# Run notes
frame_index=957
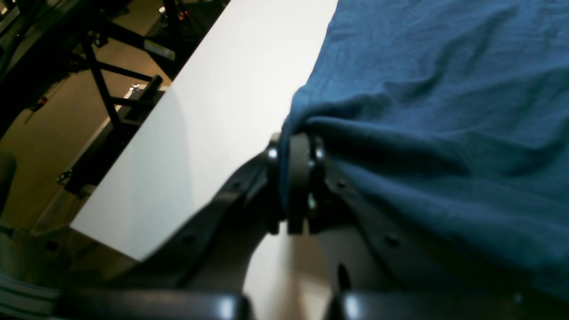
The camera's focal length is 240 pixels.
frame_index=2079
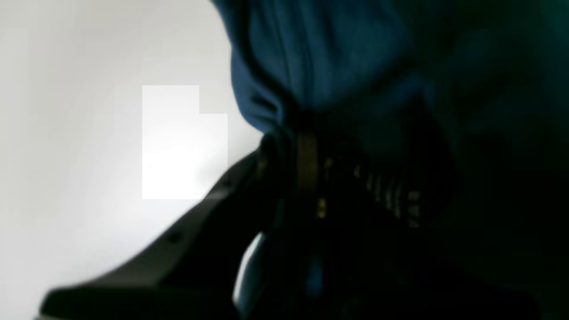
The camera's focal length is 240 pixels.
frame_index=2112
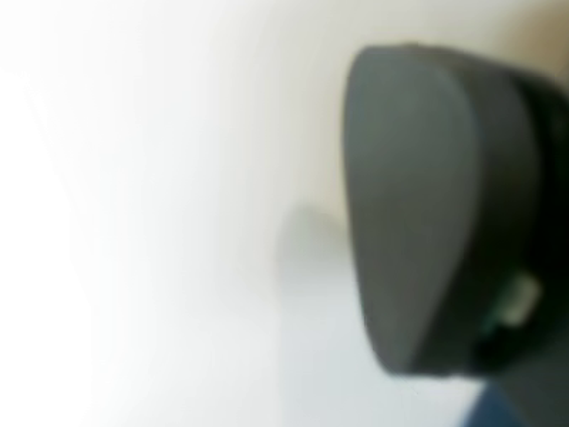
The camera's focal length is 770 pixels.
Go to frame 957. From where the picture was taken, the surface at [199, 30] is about 920 millimetres away.
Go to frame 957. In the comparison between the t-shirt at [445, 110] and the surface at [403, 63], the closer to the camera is the t-shirt at [445, 110].
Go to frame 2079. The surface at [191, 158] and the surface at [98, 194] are 56 millimetres apart.
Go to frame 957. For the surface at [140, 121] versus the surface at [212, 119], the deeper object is the surface at [140, 121].
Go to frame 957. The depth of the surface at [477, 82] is 183 millimetres.
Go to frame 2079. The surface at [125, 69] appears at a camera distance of 112 millimetres.
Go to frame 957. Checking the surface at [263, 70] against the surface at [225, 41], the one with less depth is the surface at [263, 70].
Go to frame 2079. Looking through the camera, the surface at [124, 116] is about 117 millimetres away.
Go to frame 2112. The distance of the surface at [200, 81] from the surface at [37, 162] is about 56 millimetres.
